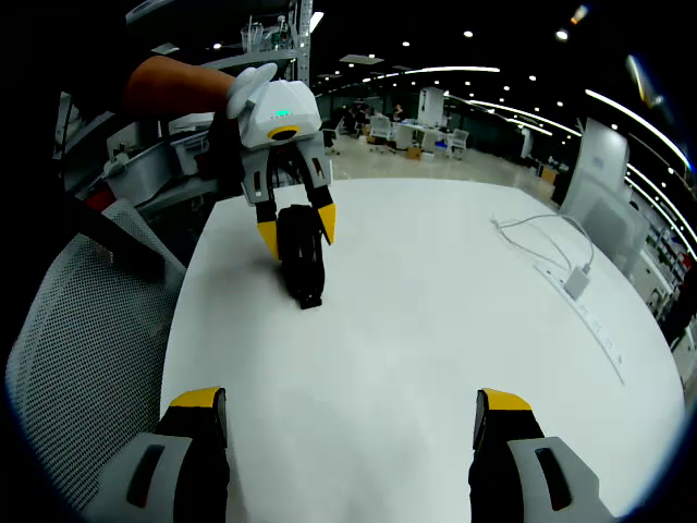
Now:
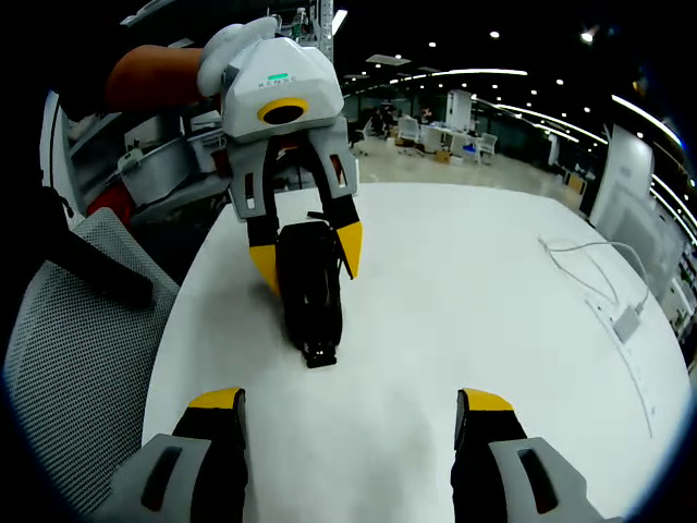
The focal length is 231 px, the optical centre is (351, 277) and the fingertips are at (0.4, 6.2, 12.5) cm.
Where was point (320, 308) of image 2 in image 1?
[309, 263]
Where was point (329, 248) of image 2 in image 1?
[315, 222]
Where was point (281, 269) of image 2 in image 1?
[279, 237]
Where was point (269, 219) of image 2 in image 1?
[271, 204]
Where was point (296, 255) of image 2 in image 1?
[291, 226]
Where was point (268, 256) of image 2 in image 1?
[270, 228]
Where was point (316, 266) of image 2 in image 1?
[307, 231]
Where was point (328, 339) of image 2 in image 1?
[315, 287]
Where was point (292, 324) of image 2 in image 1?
[287, 274]
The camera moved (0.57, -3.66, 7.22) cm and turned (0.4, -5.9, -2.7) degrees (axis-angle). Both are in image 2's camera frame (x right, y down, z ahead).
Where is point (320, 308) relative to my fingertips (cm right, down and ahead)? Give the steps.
Match in image 1: (309, 263)
Lens distortion: small
Without the rotation = (309, 263) rotated by (-0.4, 5.9, 2.7) degrees = (334, 263)
Disparity in y = 263 - 308 = -45 px
Pixels from centre = 263 - 277 = -14 px
Depth = (focal length * move down - pixels from centre * move ahead) / disparity = (231 * (-3.66) - (-14) * 7.22) / (-45) = (-845.46 - (-101.08)) / (-45) = -744.38 / (-45) = 16.5 cm
Right of the camera = (x - centre x) * depth / focal length = (320 - 351) * 16.5 / 231 = -2.2 cm
Down from the camera = (y - centre y) * depth / focal length = (308 - 277) * 16.5 / 231 = 2.2 cm
Offset = (right, down, depth) - fingertips = (-2.2, 2.2, 16.5) - (0.4, 6.2, 12.5) = (-2.6, -4.0, 4.0) cm
Between the fingers? no
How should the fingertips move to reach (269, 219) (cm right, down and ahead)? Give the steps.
Match in image 1: (271, 204)
Lens distortion: small
Without the rotation = (271, 204) rotated by (-0.4, 5.9, 2.7) degrees = (300, 205)
Disparity in x = 300 - 269 = 31 px
Pixels from centre = 300 - 351 = -51 px
Depth = (focal length * move right - pixels from centre * move ahead) / disparity = (231 * 0.57 - (-51) * 7.22) / 31 = (131.67 - (-368.22)) / 31 = 499.89 / 31 = 16.1 cm
Right of the camera: about -6.1 cm
Down from the camera: about -4.3 cm
Offset = (right, down, depth) - fingertips = (-6.1, -4.3, 16.1) - (0.4, 6.2, 12.5) = (-6.5, -10.5, 3.6) cm
Between the fingers? no
